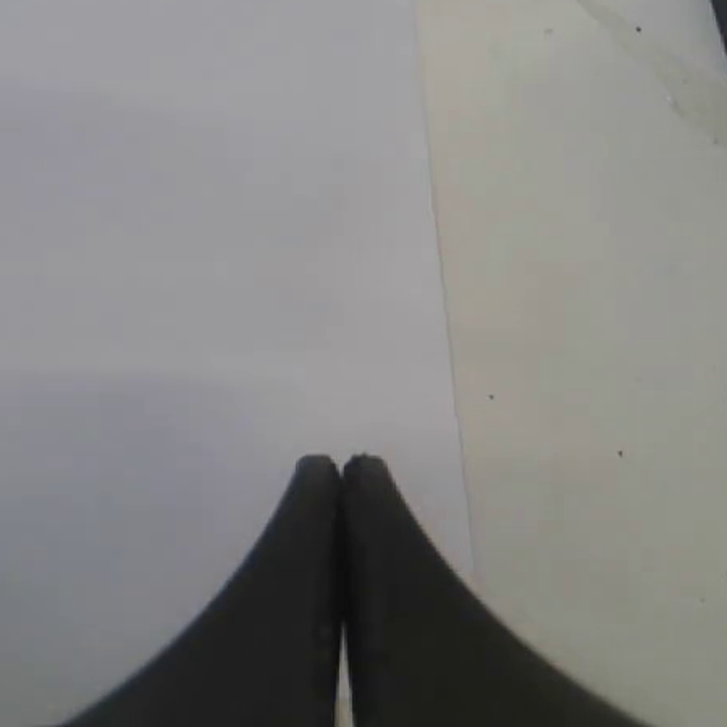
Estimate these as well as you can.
> Say the move that gets the fingers lined up with the paper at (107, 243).
left: 4.6 cm, up: 2.8 cm
> Range to the paper?
15.8 cm
